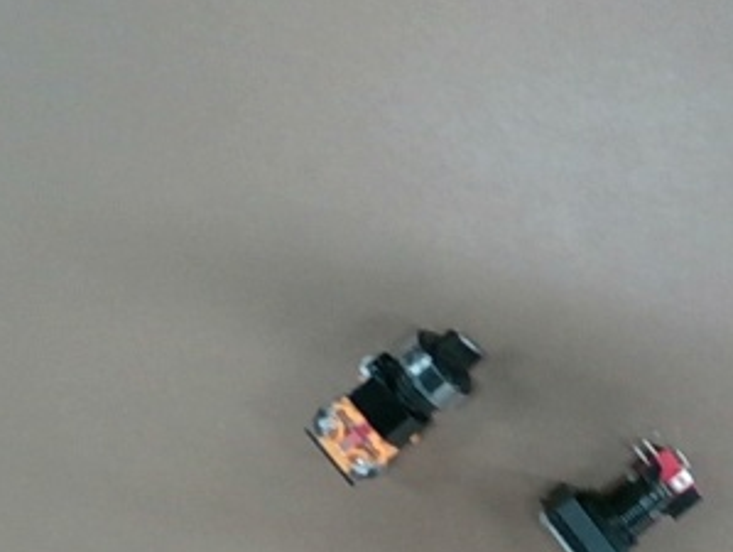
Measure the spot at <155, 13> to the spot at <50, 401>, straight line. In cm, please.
Best guess: 18.5 centimeters.
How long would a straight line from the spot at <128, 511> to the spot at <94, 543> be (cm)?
That's roughly 2.4 centimeters.
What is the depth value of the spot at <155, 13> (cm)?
That's 44.2 centimeters.
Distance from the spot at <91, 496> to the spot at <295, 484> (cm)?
My estimate is 10.0 centimeters.
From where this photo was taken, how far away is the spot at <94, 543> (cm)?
Depth: 46.1 centimeters.
